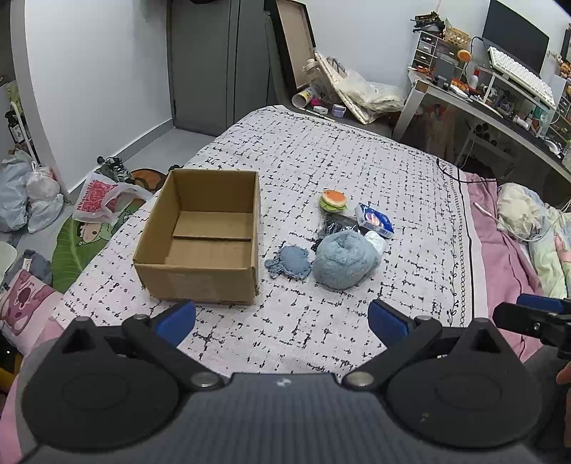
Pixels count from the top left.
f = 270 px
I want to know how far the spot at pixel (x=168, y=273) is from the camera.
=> 29cm
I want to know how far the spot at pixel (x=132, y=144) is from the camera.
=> 132cm
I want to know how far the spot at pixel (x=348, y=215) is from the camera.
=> 50cm
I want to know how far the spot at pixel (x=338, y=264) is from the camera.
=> 35cm
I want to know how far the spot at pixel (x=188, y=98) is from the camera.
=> 145cm
